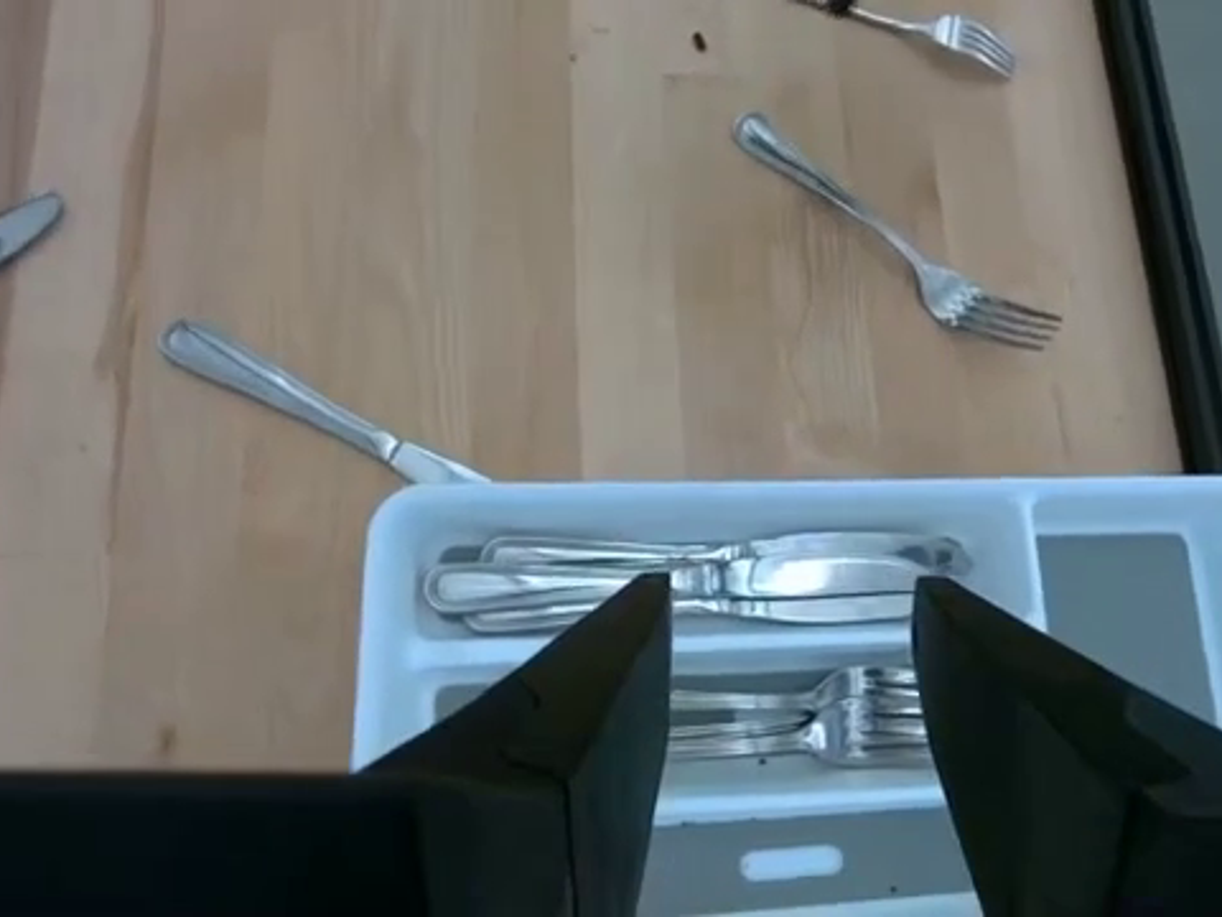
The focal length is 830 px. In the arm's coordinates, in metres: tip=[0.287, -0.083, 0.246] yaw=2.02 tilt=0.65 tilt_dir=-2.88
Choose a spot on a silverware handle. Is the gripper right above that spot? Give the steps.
Silverware handle: at (757, 138)
Where the gripper would land: (661, 669)
Offset right in the picture ≈ 0.042 m
Offset up in the picture ≈ 0.260 m
Picture right, in the arm's axes = (cos(yaw), sin(yaw)) = (cos(2.02), sin(2.02)) = (-0.434, 0.901)
Picture up, in the arm's axes = (-sin(yaw), cos(yaw)) = (-0.901, -0.434)
Move = offset right × picture right + offset up × picture up = 0.042 × (-0.434, 0.901) + 0.260 × (-0.901, -0.434) = (-0.252, -0.075) m
Goal = tip + move = (0.287, -0.083) + (-0.252, -0.075) = (0.035, -0.158) m
Distance to move = √((-0.252)² + (-0.075)²) = 0.263 m
Lined up (within 0.02 m)? 0.263 ≥ 0.02, so no
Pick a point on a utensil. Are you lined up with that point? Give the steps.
Utensil: at (961, 304)
Where the gripper would land: (661, 669)
Offset right in the picture ≈ 0.145 m
Offset up in the picture ≈ 0.177 m
Picture right, in the arm's axes = (cos(yaw), sin(yaw)) = (cos(2.02), sin(2.02)) = (-0.434, 0.901)
Picture up, in the arm's axes = (-sin(yaw), cos(yaw)) = (-0.901, -0.434)
Move = offset right × picture right + offset up × picture up = 0.145 × (-0.434, 0.901) + 0.177 × (-0.901, -0.434) = (-0.222, 0.054) m
Goal = tip + move = (0.287, -0.083) + (-0.222, 0.054) = (0.065, -0.029) m
Distance to move = √((-0.222)² + 0.054²) = 0.228 m
Lined up (within 0.02 m)? 0.228 ≥ 0.02, so no
